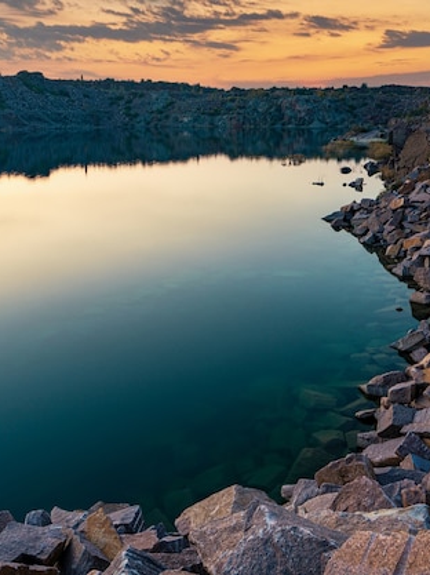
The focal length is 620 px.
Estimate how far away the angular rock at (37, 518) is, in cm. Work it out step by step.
Endpoints: (23, 519), (51, 519)
Real size: about 34.3 cm
Size in pixels = 51 - 23 = 28 px
Distance from the camera = focal length * real size / size in pixels = 620 * 34.3 / 28 = 759.5 cm
